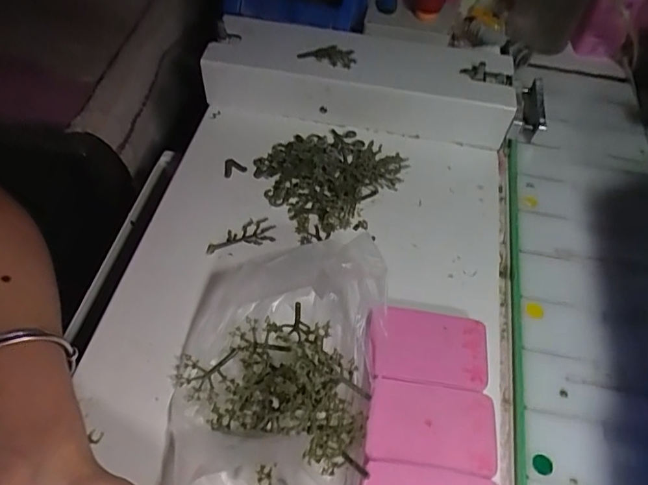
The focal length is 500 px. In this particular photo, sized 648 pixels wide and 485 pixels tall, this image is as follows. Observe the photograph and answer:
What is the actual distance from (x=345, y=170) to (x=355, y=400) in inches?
7.40

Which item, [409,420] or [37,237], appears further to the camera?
[37,237]

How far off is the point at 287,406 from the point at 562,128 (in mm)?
330

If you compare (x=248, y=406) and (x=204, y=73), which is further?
(x=204, y=73)

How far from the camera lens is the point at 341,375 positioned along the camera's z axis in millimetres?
277

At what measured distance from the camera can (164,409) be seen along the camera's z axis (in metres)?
0.29

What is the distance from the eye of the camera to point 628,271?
346 mm

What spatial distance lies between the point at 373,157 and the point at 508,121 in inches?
4.32

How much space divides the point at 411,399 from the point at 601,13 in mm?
403

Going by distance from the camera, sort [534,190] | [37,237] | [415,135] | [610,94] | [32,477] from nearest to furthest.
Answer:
[32,477]
[37,237]
[534,190]
[415,135]
[610,94]

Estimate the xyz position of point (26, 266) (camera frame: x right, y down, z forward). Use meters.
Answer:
(-0.177, 0.014, 0.297)

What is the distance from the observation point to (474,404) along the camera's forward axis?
0.927 ft

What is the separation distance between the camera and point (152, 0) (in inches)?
26.44

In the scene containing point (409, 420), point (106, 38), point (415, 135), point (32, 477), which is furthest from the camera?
point (106, 38)

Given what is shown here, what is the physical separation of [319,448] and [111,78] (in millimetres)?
488

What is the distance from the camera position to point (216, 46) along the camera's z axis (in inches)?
17.10

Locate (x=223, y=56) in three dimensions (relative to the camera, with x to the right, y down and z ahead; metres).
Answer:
(-0.086, -0.161, 0.431)

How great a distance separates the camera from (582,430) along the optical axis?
0.932 feet

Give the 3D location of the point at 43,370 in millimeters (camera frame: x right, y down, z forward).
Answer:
(-140, 64, 250)

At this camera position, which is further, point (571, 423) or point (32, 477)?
point (571, 423)

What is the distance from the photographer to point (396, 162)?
1.327 ft

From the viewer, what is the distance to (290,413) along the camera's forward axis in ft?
0.88

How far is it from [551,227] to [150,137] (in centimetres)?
47.1
